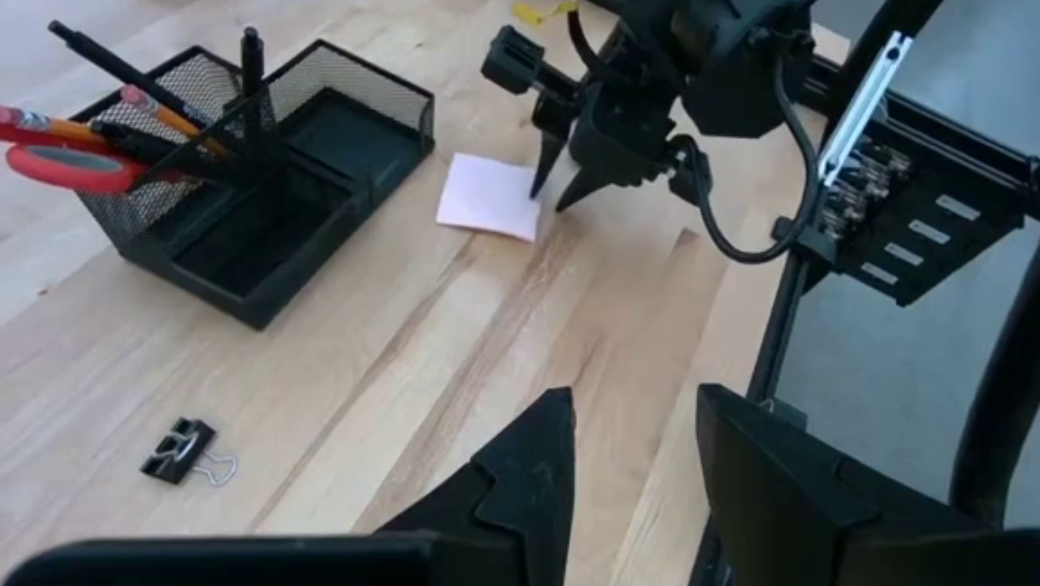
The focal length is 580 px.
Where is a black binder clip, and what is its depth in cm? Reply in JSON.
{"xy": [171, 461], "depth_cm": 30.5}
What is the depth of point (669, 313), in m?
0.441
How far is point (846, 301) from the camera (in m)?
1.627
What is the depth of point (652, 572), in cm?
34.0
